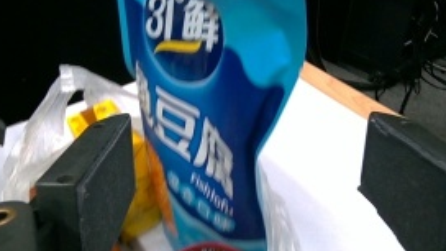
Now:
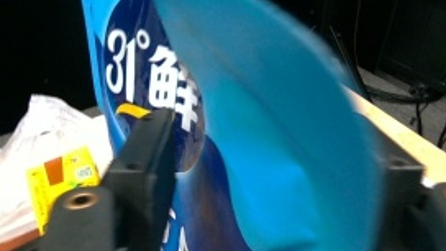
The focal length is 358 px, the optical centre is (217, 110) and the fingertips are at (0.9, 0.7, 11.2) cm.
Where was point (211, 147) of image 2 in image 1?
[228, 52]
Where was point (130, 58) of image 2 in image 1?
[169, 9]
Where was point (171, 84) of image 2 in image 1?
[199, 22]
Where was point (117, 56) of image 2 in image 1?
[157, 11]
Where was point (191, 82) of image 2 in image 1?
[214, 16]
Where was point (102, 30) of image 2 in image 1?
out of view
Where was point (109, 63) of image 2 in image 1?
[149, 17]
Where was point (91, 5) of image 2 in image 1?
out of view
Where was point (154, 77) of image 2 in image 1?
[187, 20]
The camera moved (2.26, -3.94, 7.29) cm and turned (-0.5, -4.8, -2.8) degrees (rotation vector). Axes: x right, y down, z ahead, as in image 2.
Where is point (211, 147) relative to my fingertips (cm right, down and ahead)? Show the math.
Match in image 1: (228, 52)
Lens distortion: small
Without the rotation = (228, 52) rotated by (0.5, 4.8, 2.8) degrees = (261, 50)
Parallax in y = 50 - 147 = -97 px
Pixels from centre = 50 - 110 = -60 px
Depth = (focal length * move down - pixels from centre * move ahead) / parallax = (358 * (-3.94) - (-60) * 7.29) / (-97) = (-1410.52 - (-437.4)) / (-97) = -973.12 / (-97) = 10.0 cm
Right of the camera = (x - centre x) * depth / focal length = (211 - 217) * 10.0 / 358 = -0.2 cm
Down from the camera = (y - centre y) * depth / focal length = (147 - 110) * 10.0 / 358 = 1.0 cm
Offset = (right, down, depth) - fingertips = (-0.2, 1.0, 10.0) - (0.9, 0.7, 11.2) = (-1.1, 0.3, -1.2) cm
Is that point where the fingertips would close? yes
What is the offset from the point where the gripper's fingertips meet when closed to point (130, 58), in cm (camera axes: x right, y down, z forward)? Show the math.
Match in image 1: (169, 9)
Lens distortion: small
Without the rotation = (169, 9) rotated by (0.5, 4.8, 2.8) degrees = (204, 5)
Parallax in x = 204 - 130 = 74 px
Pixels from centre = 204 - 217 = -13 px
Depth = (focal length * move right - pixels from centre * move ahead) / parallax = (358 * 2.26 - (-13) * 7.29) / 74 = (809.08 - (-94.77)) / 74 = 903.85 / 74 = 12.2 cm
Right of the camera = (x - centre x) * depth / focal length = (130 - 217) * 12.2 / 358 = -3.0 cm
Down from the camera = (y - centre y) * depth / focal length = (58 - 110) * 12.2 / 358 = -1.8 cm
Offset = (right, down, depth) - fingertips = (-3.0, -1.8, 12.2) - (0.9, 0.7, 11.2) = (-3.9, -2.5, 1.0) cm
Is that point where the fingertips would close? no
